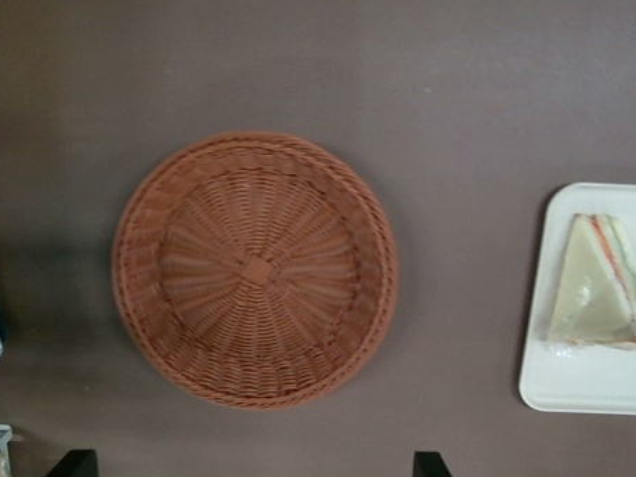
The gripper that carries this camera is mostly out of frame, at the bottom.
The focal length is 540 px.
the basket @ x=253, y=271 distance (gripper tips):
43 cm
